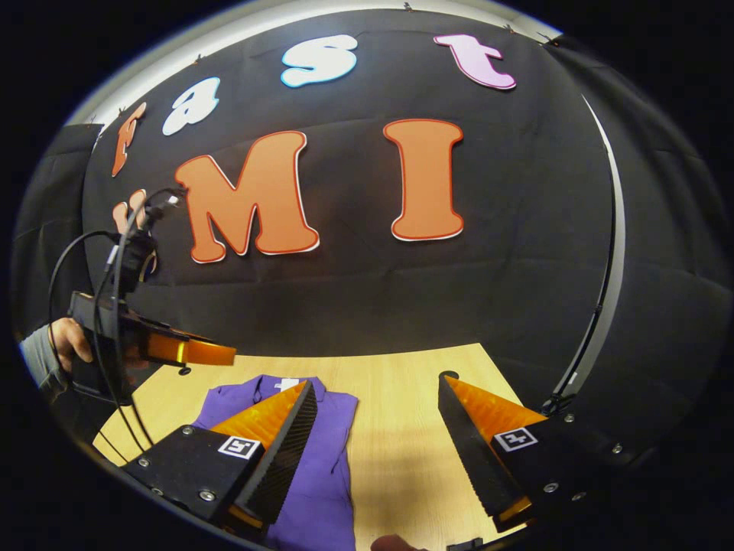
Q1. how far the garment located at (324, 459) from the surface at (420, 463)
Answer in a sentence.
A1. In the real scene, the garment located at (324, 459) and the surface at (420, 463) are separated by 17.6 centimeters, point to point.

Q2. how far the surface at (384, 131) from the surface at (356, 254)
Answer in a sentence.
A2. In the real scene, the surface at (384, 131) and the surface at (356, 254) are separated by 30.5 centimeters, point to point.

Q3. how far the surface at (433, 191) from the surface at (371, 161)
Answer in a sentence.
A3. In the real scene, the surface at (433, 191) and the surface at (371, 161) are separated by 14.4 centimeters, point to point.

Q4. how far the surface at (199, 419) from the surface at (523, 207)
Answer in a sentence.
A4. In the real scene, the surface at (199, 419) and the surface at (523, 207) are separated by 96.5 centimeters, point to point.

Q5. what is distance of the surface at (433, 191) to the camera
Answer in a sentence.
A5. Measured from the camera, the surface at (433, 191) is 46.9 centimeters away.

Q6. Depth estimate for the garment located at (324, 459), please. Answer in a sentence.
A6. The garment located at (324, 459) has a depth from the camera of 32.5 centimeters.

